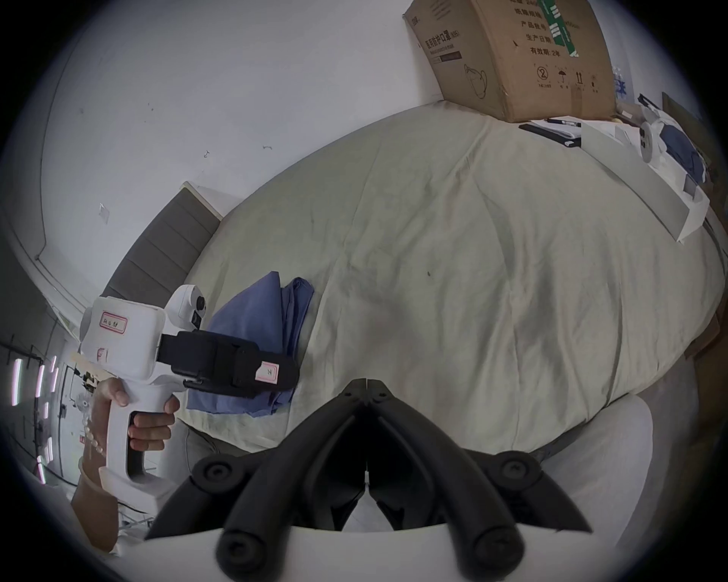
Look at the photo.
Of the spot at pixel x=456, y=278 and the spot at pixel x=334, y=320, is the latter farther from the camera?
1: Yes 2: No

1

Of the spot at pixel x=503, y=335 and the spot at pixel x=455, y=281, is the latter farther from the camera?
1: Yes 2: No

1

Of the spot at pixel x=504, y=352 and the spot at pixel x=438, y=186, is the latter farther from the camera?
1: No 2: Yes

2

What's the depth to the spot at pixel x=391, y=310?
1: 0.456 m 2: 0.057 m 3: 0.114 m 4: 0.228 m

4

